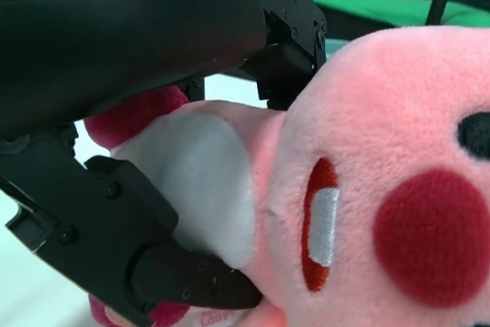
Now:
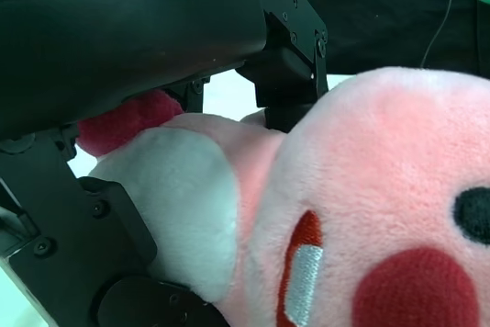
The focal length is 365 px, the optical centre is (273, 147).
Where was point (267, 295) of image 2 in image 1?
moved
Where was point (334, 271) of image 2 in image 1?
moved
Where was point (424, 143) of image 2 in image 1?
moved
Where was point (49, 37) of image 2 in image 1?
on the gripper
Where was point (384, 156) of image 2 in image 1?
moved
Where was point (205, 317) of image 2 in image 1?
on the gripper
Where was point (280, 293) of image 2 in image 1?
moved
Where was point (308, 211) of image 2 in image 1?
moved
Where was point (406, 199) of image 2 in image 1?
moved
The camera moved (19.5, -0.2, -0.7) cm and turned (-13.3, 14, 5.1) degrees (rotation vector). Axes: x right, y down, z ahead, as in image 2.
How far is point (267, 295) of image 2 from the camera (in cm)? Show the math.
Same point in image 1: it moved, so can't triangulate
Depth ≈ 7.7 cm
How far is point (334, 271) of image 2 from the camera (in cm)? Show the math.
Same point in image 1: it moved, so can't triangulate
Depth ≈ 6.8 cm
